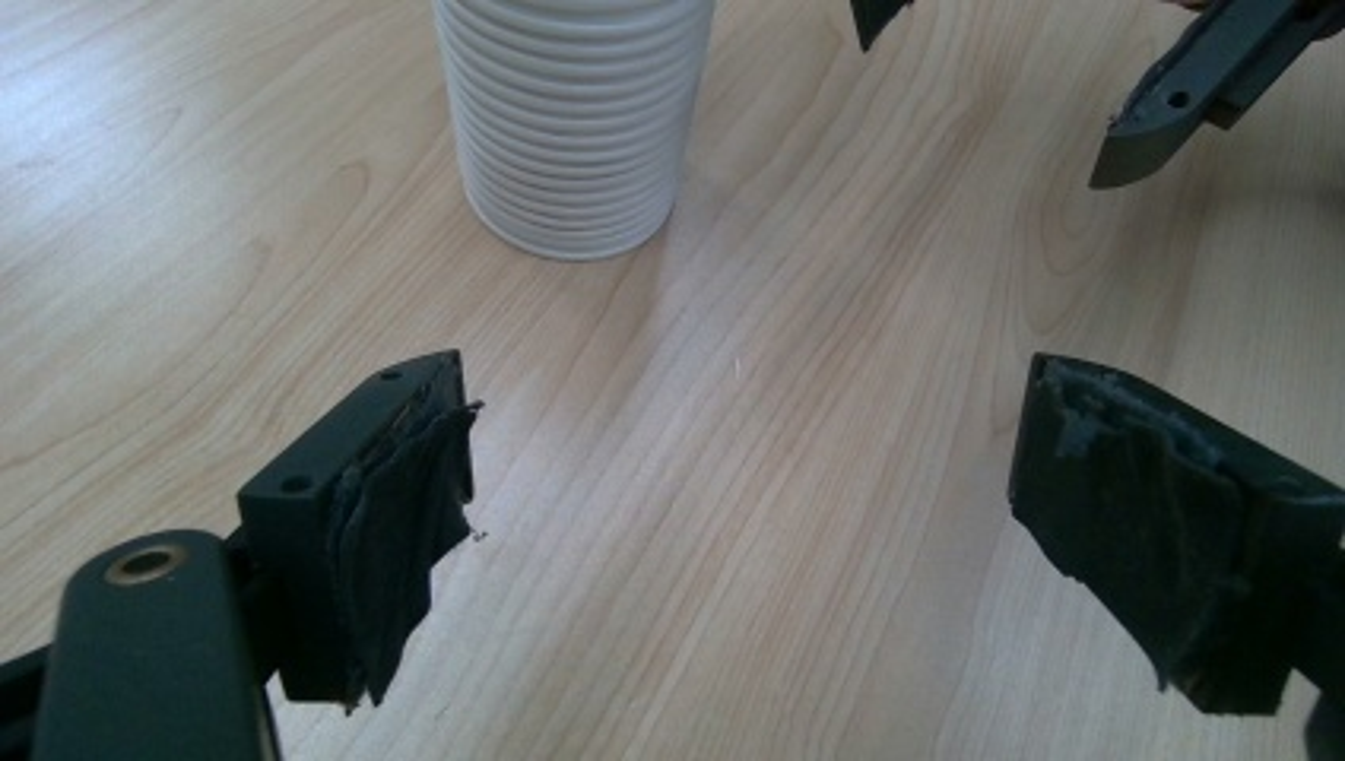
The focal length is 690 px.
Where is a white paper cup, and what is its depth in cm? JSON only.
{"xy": [572, 71], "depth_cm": 16.3}
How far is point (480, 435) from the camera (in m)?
0.191
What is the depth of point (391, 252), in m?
0.215
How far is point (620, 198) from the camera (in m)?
0.204
